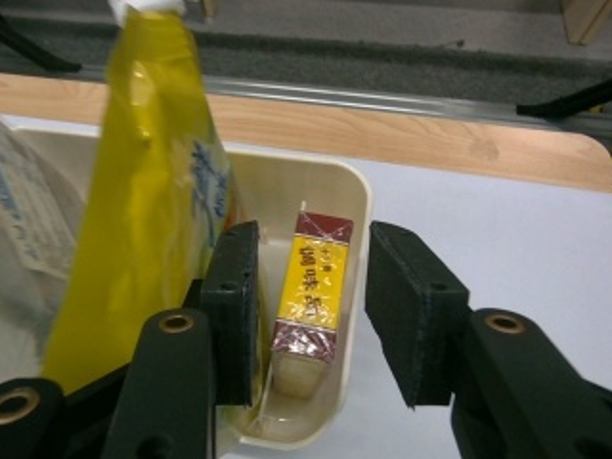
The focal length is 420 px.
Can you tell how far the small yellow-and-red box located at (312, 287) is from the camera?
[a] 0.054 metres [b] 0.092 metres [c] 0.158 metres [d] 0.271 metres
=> c
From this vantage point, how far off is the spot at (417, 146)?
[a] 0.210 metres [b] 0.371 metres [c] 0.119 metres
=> b
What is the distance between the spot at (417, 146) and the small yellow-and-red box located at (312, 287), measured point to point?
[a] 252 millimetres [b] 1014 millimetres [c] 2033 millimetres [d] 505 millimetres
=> a
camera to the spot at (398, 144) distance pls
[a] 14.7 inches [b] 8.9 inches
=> a
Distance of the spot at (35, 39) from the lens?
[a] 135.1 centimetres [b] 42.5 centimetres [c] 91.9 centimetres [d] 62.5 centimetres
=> a
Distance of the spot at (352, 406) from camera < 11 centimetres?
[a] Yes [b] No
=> b
